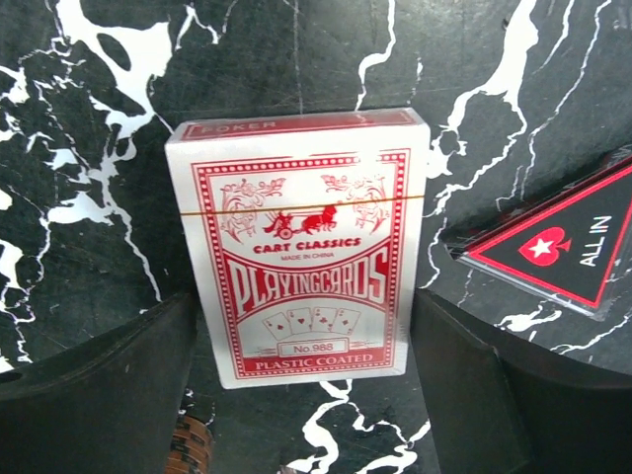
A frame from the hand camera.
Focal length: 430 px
closer to viewer the surface at (432, 201) vs the surface at (152, 337): The surface at (152, 337)
the surface at (44, 37)/the surface at (362, 326) closer to camera: The surface at (44, 37)
direct distance the surface at (44, 37)–the surface at (257, 327): 97 mm
point-to-point distance the surface at (152, 337)–the surface at (362, 326): 65 mm
the surface at (101, 320) distance to camera: 153 mm
the surface at (143, 124) distance from viewpoint: 117 mm
camera range to the surface at (257, 327): 134 mm
distance the surface at (432, 201) to the surface at (101, 320): 123 mm
